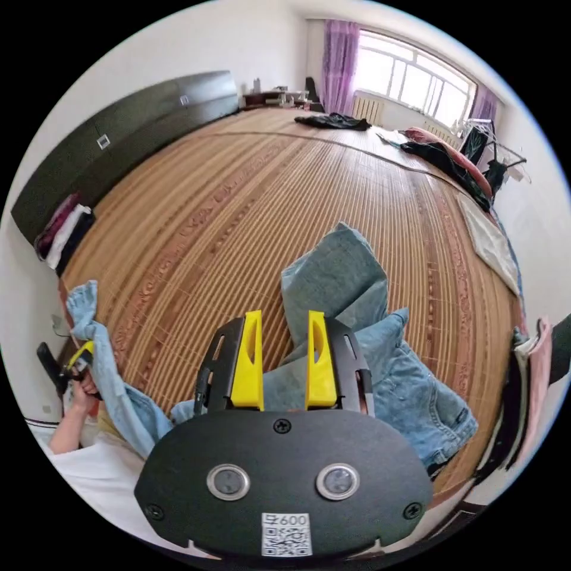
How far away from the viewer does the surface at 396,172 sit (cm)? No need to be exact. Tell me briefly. I'd estimate 54 centimeters.
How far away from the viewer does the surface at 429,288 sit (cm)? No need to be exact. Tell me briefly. I'd estimate 31 centimeters.
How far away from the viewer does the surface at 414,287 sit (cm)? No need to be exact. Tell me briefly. I'd estimate 31 centimeters.
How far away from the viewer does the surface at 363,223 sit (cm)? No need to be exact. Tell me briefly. I'd estimate 39 centimeters.
